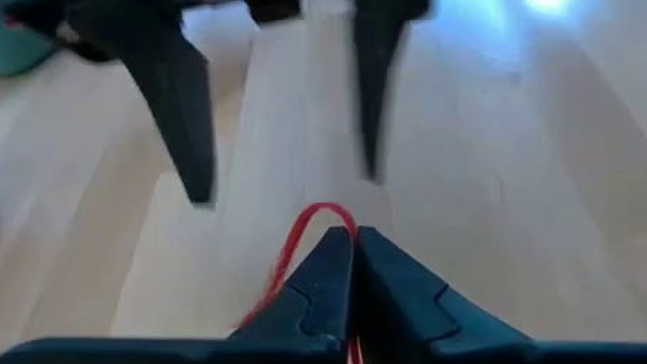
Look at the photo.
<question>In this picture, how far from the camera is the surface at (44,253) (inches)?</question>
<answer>about 10.1 inches</answer>
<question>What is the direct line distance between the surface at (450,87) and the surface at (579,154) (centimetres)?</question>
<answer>about 8.8 centimetres</answer>
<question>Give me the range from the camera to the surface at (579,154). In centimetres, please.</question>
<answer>about 24.7 centimetres</answer>
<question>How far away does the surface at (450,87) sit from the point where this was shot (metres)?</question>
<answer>about 0.299 metres</answer>
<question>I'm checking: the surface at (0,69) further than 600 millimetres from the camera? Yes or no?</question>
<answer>no</answer>
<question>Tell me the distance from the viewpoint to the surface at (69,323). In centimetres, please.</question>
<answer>about 22.4 centimetres</answer>
